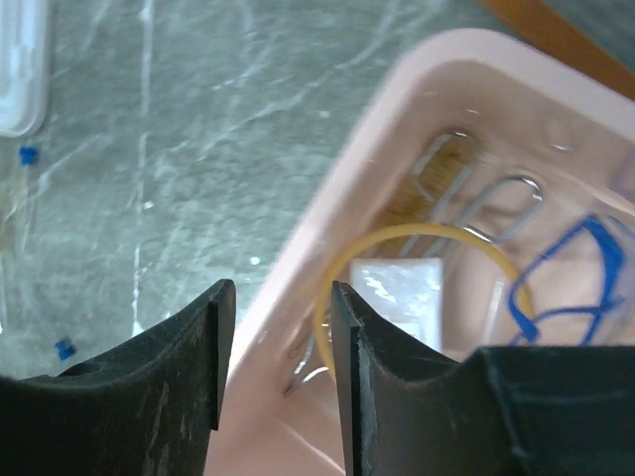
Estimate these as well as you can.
Query: Check the photo: how much farther is the surface at <586, 256> than the surface at <403, 92>?
A) 1.8 centimeters
B) 6.2 centimeters
C) 11.6 centimeters
D) 3.3 centimeters
Result: C
